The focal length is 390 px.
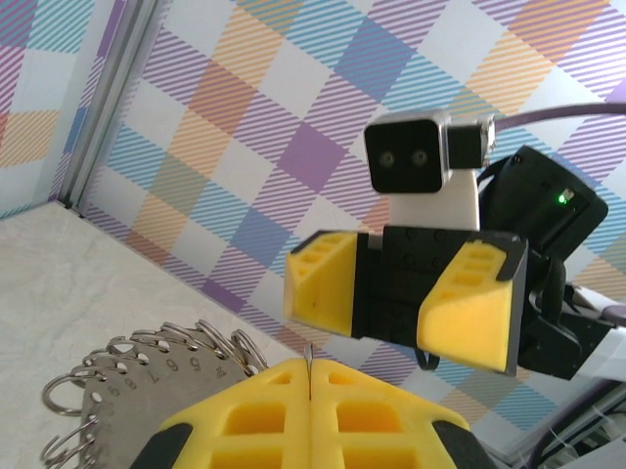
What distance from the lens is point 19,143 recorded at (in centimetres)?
53.4

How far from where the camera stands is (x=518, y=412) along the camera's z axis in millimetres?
756

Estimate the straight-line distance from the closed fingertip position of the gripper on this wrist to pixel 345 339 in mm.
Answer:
683

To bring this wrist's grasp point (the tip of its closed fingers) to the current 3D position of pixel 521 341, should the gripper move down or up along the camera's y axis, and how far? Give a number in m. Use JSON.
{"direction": "down", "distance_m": 0.038}

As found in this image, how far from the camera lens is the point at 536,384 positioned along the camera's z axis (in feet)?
2.389

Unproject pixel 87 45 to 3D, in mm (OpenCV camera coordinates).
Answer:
(-315, -273, 544)

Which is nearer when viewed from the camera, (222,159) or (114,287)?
(114,287)

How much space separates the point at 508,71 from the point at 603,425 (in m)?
0.645

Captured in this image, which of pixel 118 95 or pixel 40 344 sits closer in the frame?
pixel 40 344

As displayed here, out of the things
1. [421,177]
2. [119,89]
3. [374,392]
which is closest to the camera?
[374,392]

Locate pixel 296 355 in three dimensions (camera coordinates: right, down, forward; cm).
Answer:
(-1.9, 21.5, 69.1)

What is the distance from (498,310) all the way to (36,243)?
635 mm

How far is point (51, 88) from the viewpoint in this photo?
529 millimetres

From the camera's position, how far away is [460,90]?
57.1 cm

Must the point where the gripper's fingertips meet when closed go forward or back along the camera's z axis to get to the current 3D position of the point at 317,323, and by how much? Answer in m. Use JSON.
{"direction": "forward", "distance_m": 0.087}

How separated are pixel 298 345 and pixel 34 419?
46.8 centimetres

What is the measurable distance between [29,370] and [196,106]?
44.2 cm

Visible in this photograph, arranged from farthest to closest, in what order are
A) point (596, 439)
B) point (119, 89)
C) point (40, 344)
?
point (596, 439) > point (119, 89) > point (40, 344)

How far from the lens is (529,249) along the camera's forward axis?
25.2 cm

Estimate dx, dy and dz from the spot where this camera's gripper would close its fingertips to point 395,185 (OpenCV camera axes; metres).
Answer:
(0.049, -0.064, 0.122)

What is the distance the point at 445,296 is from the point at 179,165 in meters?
0.627

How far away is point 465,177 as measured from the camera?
0.200 m

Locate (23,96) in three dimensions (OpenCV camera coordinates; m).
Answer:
(-0.369, -0.182, 0.494)

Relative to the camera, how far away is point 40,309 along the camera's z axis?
1.592 ft

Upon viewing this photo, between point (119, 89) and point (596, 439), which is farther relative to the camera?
point (596, 439)

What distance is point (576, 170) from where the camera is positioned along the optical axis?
1.926 ft
